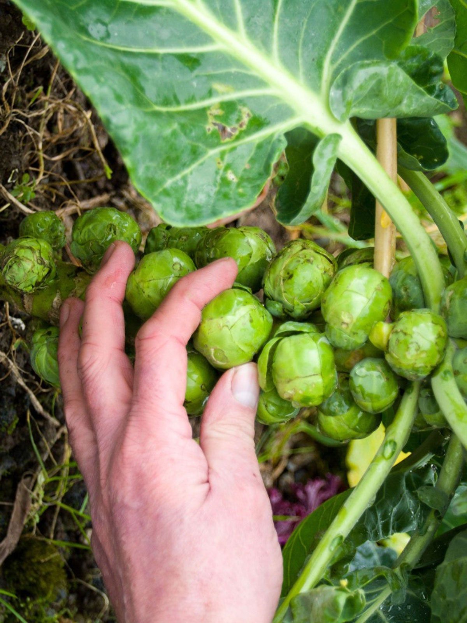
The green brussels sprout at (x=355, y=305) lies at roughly 0.508 m from the camera.
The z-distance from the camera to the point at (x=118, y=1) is 0.491 m.
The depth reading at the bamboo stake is 0.547 m.
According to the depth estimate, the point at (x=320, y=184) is 0.508 m from the camera.
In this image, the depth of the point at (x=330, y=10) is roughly 0.523 m.
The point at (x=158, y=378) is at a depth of 0.525 m.
